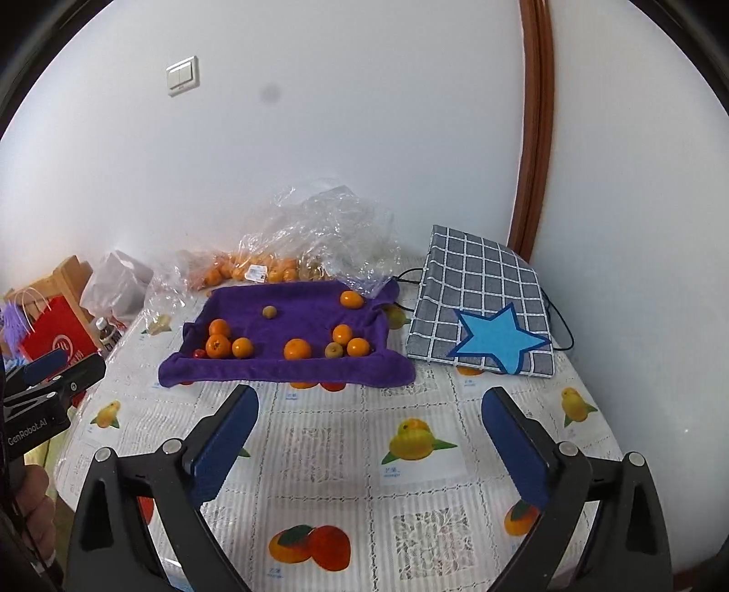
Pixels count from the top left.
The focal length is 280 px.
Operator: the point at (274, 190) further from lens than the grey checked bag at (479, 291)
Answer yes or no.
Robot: Yes.
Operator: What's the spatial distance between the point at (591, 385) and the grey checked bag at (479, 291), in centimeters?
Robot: Roughly 30.5 centimeters in a straight line.
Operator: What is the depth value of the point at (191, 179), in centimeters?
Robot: 53.9 centimeters.
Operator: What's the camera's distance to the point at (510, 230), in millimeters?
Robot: Maybe 665 millimeters.
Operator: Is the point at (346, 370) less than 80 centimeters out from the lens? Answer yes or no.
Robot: Yes.
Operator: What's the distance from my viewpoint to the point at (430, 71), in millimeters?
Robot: Maybe 426 millimeters.
